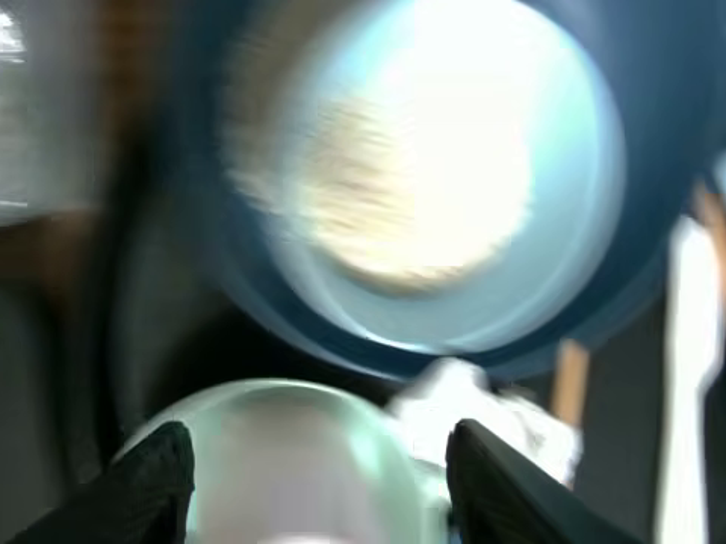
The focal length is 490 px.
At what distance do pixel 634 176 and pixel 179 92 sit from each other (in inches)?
7.10

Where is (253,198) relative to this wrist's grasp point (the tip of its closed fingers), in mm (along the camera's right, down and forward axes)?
(-34, -62, 94)

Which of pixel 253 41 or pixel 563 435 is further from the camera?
pixel 563 435

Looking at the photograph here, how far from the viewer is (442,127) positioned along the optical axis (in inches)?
7.90

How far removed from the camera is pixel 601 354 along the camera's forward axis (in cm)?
25.0

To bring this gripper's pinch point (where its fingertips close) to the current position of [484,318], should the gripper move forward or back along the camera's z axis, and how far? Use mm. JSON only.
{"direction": "forward", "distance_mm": 101}

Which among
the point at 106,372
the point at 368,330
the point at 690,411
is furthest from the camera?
the point at 690,411

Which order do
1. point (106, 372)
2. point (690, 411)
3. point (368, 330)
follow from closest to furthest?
point (368, 330) → point (106, 372) → point (690, 411)

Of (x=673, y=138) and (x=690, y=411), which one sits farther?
(x=690, y=411)

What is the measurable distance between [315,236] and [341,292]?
0.028m

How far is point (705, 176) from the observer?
0.193 meters

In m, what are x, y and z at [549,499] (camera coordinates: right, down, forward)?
(0.024, 0.029, 0.065)

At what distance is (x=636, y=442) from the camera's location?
0.845ft

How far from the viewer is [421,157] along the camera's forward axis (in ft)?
0.678

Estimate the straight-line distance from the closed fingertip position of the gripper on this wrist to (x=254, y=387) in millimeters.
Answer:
83

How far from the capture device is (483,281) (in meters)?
0.209

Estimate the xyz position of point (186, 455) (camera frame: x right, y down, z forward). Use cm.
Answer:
(-3.3, 3.4, 8.9)

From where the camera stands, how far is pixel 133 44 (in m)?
0.196

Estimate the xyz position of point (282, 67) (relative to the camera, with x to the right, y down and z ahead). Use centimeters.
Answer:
(-3.1, -7.8, 18.6)

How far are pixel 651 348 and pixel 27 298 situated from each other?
291 millimetres

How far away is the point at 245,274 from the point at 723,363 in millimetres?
238

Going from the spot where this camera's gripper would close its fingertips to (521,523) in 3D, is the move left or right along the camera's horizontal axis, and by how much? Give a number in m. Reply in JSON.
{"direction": "right", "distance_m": 0.030}

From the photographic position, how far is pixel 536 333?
0.195 m

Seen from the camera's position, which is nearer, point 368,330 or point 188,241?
point 368,330

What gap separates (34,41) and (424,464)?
22.7 centimetres

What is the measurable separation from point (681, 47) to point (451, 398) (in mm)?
156

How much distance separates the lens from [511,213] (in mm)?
214
